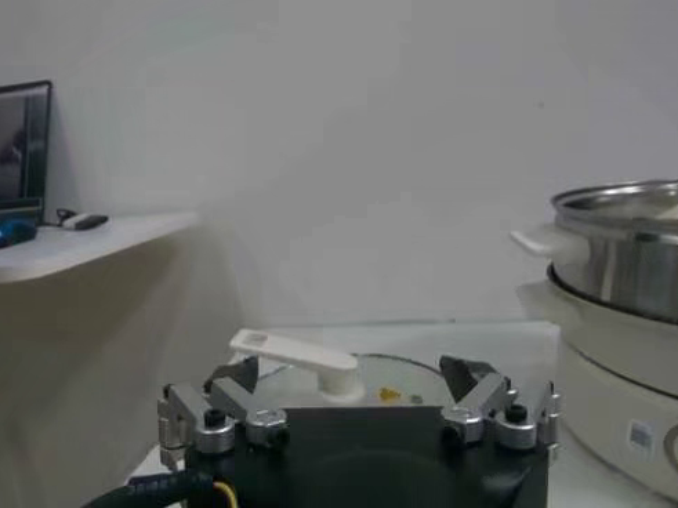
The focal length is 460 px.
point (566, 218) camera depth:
0.386 metres.
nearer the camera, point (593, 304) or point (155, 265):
Point (593, 304).
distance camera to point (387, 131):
0.686 metres.
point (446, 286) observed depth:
0.724 metres.
